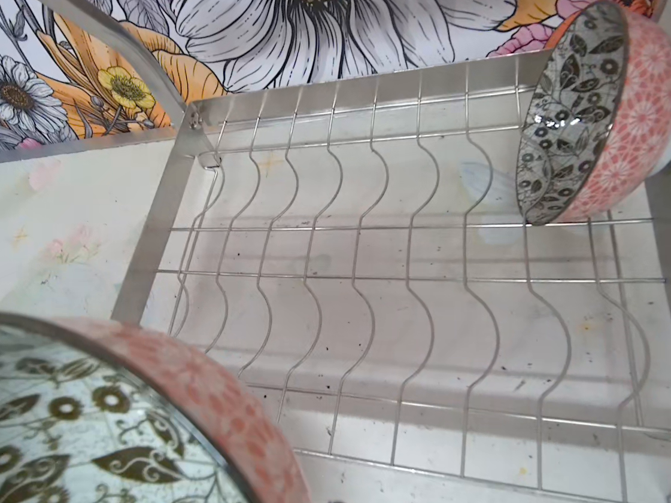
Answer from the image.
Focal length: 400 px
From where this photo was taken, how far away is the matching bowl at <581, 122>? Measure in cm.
around 30.4 cm
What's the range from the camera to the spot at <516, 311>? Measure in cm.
around 29.6 cm
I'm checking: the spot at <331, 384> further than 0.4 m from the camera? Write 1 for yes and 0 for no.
0
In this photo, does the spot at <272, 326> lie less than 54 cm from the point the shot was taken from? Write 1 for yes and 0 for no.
1
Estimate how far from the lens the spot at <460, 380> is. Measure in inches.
around 11.0 in
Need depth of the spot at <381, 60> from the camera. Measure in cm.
around 43.8 cm
